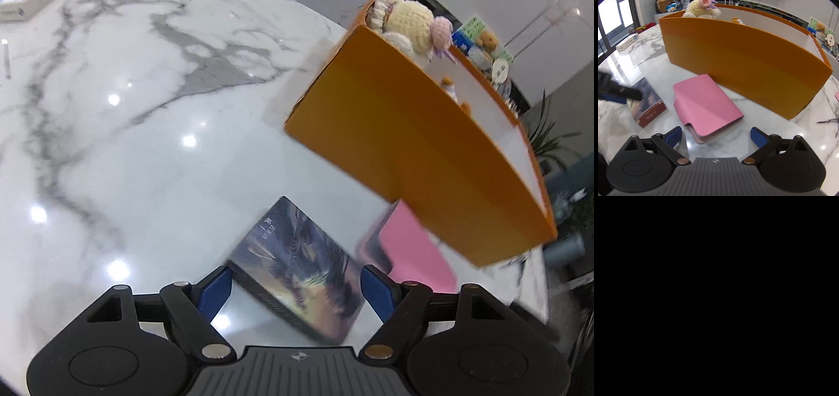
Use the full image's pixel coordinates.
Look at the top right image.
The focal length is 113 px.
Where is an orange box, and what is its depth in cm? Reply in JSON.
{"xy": [741, 63], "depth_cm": 13.7}
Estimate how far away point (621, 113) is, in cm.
16.3
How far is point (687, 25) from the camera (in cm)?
13.5
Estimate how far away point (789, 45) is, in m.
0.084
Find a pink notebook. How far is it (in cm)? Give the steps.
Pixel: (706, 104)
Endpoints: (681, 122), (722, 90)
Span in the image = √((722 − 681)² + (122 − 90)²) = 52 px
Physical span ≈ 7.5 cm
Distance = focal length × physical span ÷ span in the image = 113 × 7.5 ÷ 52 = 16.3 cm
